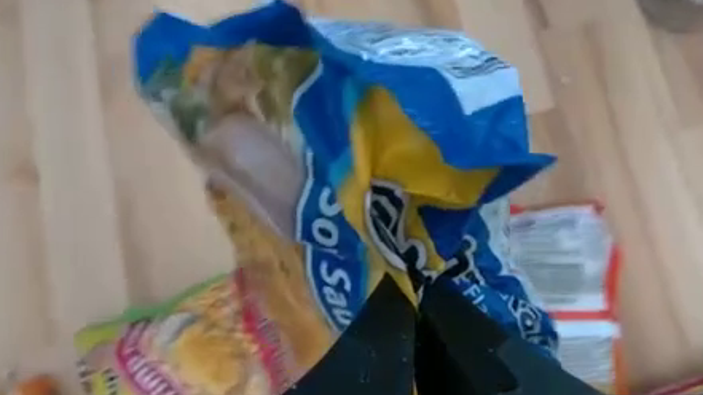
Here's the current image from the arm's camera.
From where this photo was taken, how far away is the point at (91, 225)? (in centimetres) Reply in plain English. Answer: Its depth is about 31.5 cm.
Between the point at (313, 383) and the point at (53, 62), how much farther out is the latter? (in centimetres) Reply in plain English. Answer: By about 27.6 cm.
Compared with the point at (531, 24), is the point at (477, 250) closer to the camera? Answer: Yes.
